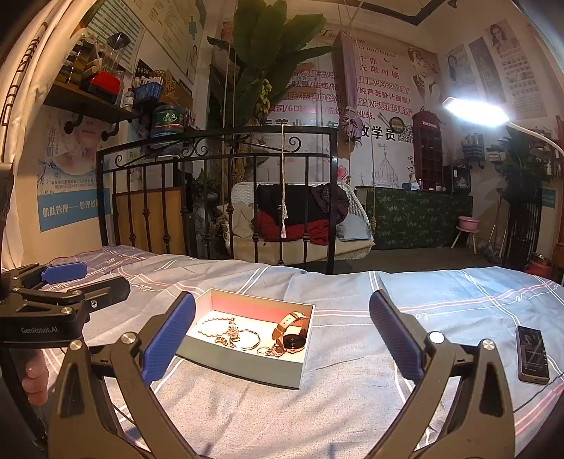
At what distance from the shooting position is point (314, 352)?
0.915ft

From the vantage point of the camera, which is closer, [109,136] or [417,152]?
[109,136]

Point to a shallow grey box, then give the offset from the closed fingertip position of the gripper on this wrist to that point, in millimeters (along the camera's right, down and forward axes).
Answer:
[247, 367], offset (-42, 131, 93)

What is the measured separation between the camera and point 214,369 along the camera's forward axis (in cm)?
23.4

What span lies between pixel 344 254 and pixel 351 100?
187.9cm

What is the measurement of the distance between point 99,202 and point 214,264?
0.923 metres

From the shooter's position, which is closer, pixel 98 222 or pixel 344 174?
pixel 98 222

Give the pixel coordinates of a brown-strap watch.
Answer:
(291,334)

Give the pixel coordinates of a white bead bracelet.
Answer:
(212, 325)

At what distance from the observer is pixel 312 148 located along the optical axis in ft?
8.439

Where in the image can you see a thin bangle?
(251, 340)

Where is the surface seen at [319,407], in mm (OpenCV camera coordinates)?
(42, 194, 174)

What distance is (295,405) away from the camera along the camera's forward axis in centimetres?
18.0

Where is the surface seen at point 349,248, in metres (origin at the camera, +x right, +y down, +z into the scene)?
(0.471, 0.133, 1.439)

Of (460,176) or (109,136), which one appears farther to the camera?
(460,176)

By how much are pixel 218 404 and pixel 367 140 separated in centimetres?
297.4

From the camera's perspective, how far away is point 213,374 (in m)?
0.223

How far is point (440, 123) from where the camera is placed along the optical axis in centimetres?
242.1

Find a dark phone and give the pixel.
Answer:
(532, 355)

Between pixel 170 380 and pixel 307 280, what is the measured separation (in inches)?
15.47

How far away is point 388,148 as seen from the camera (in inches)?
100.36

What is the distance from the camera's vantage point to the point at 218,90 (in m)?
2.129
